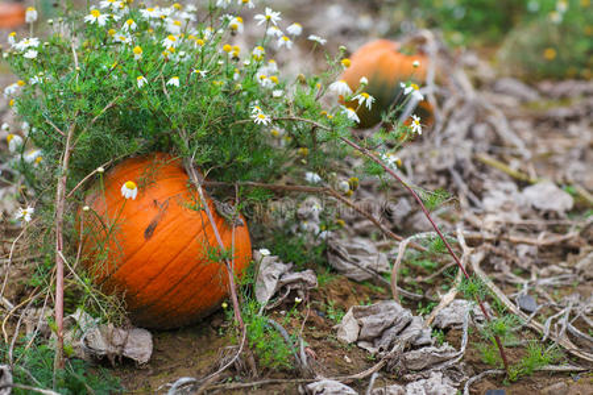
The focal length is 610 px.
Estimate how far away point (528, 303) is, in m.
3.268
